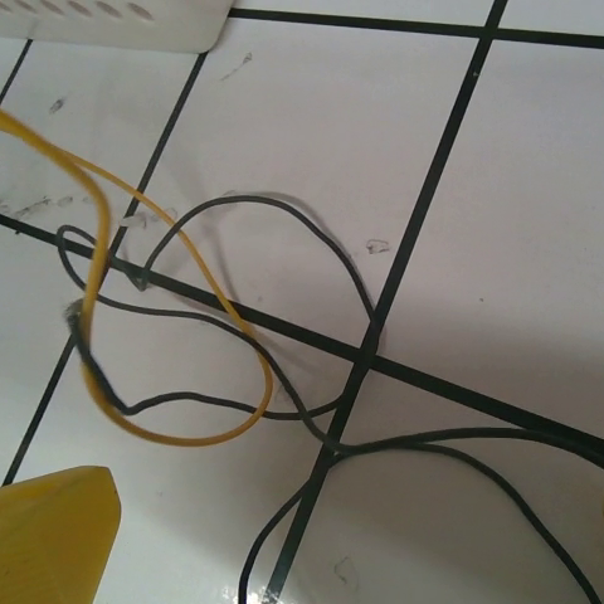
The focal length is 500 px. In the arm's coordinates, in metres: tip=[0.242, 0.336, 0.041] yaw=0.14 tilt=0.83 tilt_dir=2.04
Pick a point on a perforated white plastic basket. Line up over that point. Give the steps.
Perforated white plastic basket: pixel (183, 25)
Where the gripper would land: (402, 484)
Offset right in the image ≈ -0.062 m
Offset up in the image ≈ 0.144 m
Image right, in the arm's axes = (cos(yaw), sin(yaw)) = (cos(0.14), sin(0.14)) = (0.990, 0.140)
Image up, in the arm's axes = (-sin(yaw), cos(yaw)) = (-0.140, 0.990)
Move = offset right · image right + offset up · image up = -0.062 · (0.990, 0.140) + 0.144 · (-0.140, 0.990) = (-0.082, 0.134) m
Goal = tip + move = (0.242, 0.336) + (-0.082, 0.134) = (0.160, 0.470) m
Length of the move = √((-0.082)² + 0.134²) = 0.157 m
Lined up before moving (within 0.02 m)? 0.157 ≥ 0.02, so no
